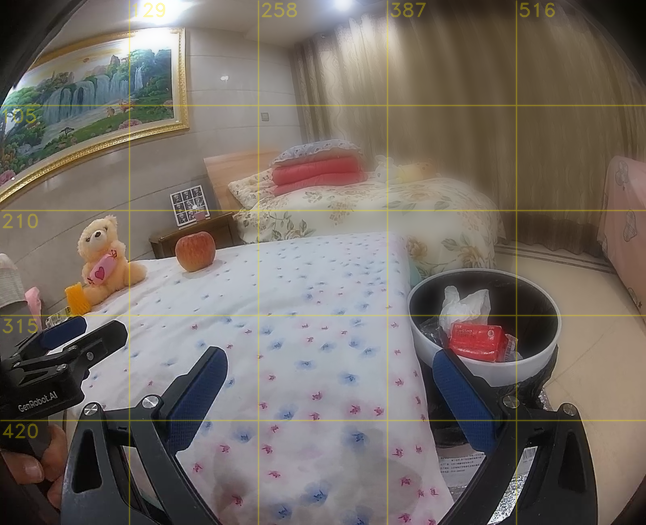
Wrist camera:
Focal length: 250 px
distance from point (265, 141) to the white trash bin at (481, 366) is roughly 2384 millimeters
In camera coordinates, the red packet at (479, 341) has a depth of 179 millimeters.
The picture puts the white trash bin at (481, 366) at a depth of 172 millimeters.
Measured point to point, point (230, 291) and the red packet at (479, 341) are 323 millimeters apart.
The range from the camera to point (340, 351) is 201 millimeters.
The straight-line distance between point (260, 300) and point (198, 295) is 130 millimeters.
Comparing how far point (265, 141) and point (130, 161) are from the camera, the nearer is point (130, 161).
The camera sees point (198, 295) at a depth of 355 millimeters.
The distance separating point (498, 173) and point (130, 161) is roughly 2637 millimeters.
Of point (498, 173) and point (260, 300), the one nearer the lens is point (260, 300).
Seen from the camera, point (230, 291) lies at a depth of 347 millimeters.
